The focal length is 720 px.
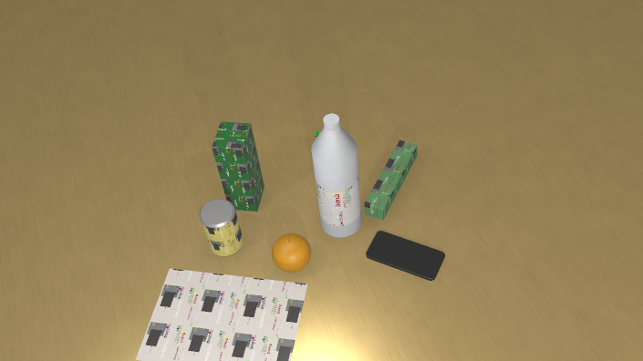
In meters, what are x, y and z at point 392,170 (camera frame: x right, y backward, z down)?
(0.158, -1.601, -0.023)

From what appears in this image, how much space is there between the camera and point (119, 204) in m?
1.649

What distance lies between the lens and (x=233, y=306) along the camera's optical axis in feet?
4.761

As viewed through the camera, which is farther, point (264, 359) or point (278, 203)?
point (278, 203)

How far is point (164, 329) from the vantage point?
1.430m

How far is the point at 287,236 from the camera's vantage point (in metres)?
1.463

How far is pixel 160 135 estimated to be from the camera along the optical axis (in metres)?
1.784

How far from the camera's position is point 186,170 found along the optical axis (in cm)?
170.2

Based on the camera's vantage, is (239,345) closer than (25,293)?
Yes

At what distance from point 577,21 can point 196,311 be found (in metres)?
1.266

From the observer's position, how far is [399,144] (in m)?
1.649

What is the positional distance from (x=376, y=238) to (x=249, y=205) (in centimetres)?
28.9

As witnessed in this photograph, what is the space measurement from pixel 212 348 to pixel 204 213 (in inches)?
10.55

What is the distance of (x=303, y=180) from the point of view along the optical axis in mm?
1653

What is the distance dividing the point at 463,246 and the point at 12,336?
0.929m

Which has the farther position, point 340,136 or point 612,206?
point 612,206

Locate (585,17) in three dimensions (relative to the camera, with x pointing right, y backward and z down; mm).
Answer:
(713, -1949, -440)
